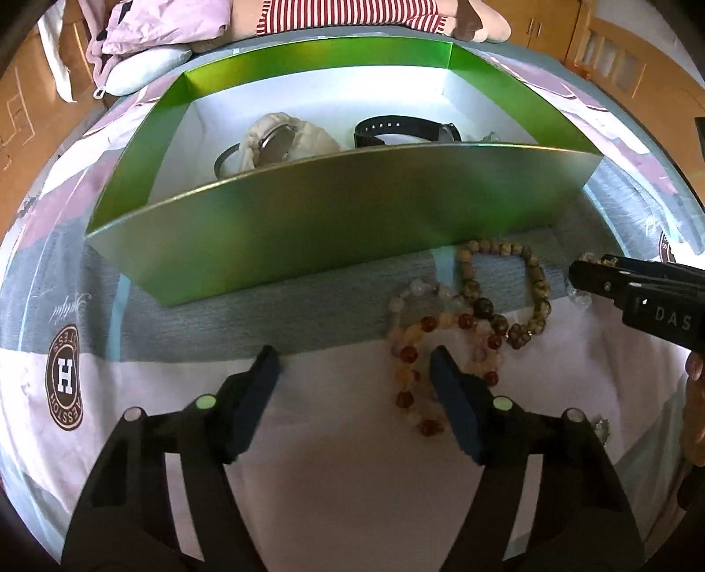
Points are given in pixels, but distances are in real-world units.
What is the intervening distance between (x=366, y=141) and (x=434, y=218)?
0.286 ft

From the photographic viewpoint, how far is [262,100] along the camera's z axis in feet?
0.69

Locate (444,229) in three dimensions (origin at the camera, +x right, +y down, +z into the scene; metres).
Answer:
(0.047, -0.026, 0.131)

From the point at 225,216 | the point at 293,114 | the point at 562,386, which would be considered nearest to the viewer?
the point at 225,216

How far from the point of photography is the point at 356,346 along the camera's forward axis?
12.3 centimetres

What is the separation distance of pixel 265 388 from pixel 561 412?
0.496 ft

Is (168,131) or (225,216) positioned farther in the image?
(168,131)

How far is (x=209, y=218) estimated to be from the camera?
0.09 m

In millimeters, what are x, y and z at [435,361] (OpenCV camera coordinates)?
(35, 34, 106)

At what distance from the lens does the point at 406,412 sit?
4.27 inches

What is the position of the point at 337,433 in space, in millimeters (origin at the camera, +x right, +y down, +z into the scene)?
(-6, 67, 104)

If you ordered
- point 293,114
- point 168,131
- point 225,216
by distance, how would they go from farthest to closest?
point 293,114 → point 168,131 → point 225,216

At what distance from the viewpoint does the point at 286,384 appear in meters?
0.11

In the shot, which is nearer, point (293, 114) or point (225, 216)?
point (225, 216)

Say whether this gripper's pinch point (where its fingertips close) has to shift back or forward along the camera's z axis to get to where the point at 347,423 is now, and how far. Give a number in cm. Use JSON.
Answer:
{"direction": "back", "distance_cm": 2.4}

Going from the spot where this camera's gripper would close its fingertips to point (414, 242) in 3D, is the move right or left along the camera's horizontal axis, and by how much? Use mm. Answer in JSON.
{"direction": "right", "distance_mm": 32}

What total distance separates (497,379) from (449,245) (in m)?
0.08

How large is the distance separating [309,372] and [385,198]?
8.2 centimetres

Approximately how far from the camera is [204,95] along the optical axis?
7.28 inches

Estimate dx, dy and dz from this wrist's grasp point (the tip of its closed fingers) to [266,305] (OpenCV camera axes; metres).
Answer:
(-0.043, -0.022, 0.002)

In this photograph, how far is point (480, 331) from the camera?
122mm

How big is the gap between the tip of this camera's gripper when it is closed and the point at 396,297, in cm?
3.4

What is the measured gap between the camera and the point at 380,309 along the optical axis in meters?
0.13

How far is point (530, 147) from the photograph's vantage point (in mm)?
87

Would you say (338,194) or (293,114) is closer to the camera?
(338,194)

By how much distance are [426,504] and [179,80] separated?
1.104 ft

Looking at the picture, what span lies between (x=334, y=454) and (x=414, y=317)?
0.247ft
